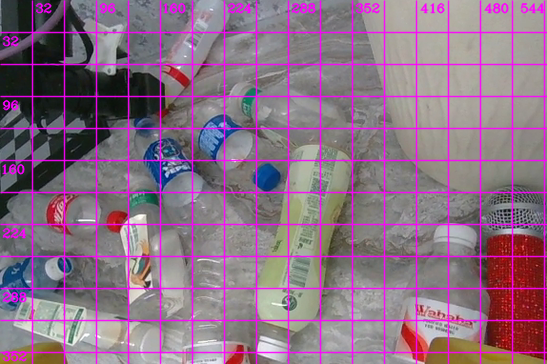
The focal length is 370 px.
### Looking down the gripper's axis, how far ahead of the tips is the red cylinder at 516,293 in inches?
6.1 inches

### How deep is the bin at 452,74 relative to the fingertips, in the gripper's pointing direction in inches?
6.7 inches

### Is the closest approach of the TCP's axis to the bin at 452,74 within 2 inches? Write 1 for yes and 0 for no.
0

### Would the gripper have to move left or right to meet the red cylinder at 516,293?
right

